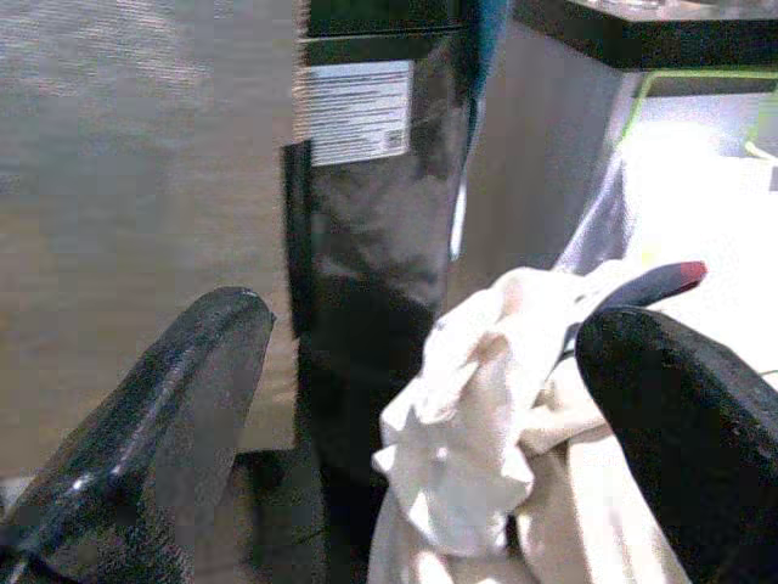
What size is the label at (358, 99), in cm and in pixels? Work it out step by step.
Actual span: about 4.7 cm
Edges: (356, 64), (362, 161)
Span in the image = sqrt((362 - 356)^2 + (161 - 64)^2) = 97 px
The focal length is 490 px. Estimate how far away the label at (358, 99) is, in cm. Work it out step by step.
Depth = focal length * actual span / span in the image = 490 * 4.7 / 97 = 23.7 cm
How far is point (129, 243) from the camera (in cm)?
23.7
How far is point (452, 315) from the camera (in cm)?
27.4
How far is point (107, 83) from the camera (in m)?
0.200
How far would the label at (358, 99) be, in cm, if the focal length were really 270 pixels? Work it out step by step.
Depth = focal length * actual span / span in the image = 270 * 4.7 / 97 = 13.1 cm
